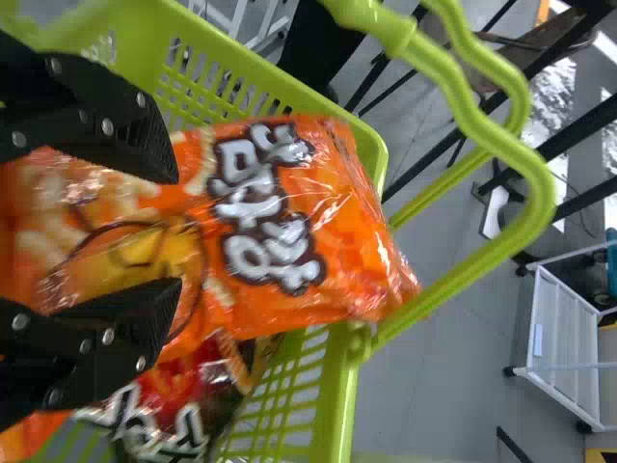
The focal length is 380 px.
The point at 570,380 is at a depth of 1.45 meters.
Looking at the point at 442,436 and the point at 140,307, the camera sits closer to the point at 140,307.
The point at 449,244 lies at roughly 1.64 meters from the camera.
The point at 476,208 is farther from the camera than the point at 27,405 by 1.72 meters.
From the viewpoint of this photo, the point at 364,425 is 1.16 meters away.
